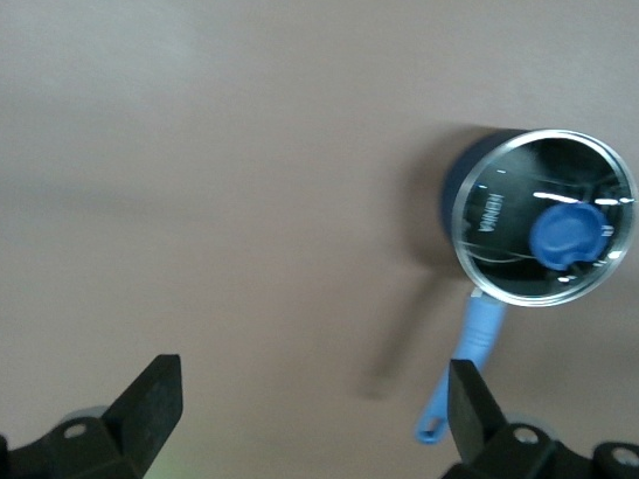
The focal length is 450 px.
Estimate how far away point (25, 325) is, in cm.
52.2
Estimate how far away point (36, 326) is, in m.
0.52
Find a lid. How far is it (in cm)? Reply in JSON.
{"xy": [539, 243], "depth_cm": 40.0}
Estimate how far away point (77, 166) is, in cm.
48.0
